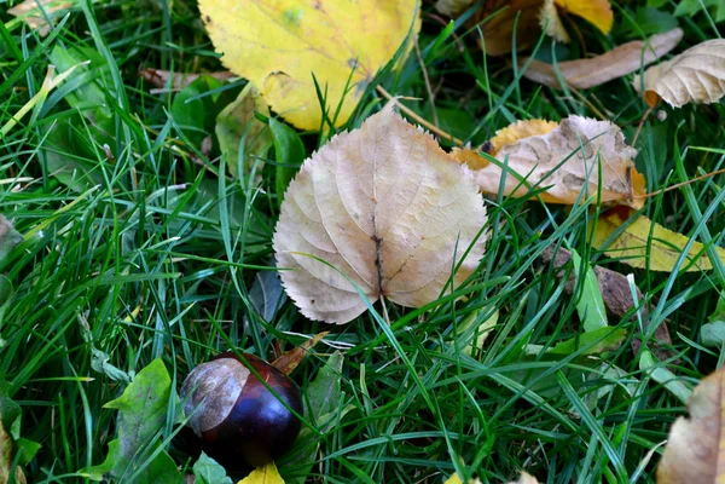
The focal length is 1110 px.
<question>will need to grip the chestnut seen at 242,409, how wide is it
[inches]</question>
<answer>1.3</answer>
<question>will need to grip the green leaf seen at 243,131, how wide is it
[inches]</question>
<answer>0.7</answer>
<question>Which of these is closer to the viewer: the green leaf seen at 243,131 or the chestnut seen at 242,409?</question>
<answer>chestnut</answer>
